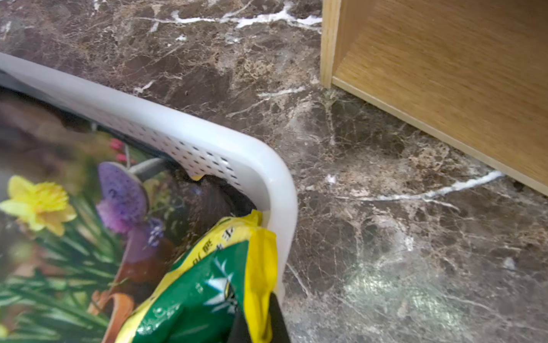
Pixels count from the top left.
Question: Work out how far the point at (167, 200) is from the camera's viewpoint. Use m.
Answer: Somewhere near 0.144 meters.

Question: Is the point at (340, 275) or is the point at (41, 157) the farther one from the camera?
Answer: The point at (340, 275) is deeper.

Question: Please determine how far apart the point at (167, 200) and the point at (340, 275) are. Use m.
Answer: My estimate is 0.157 meters.

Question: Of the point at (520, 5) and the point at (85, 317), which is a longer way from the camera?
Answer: The point at (520, 5) is further away.

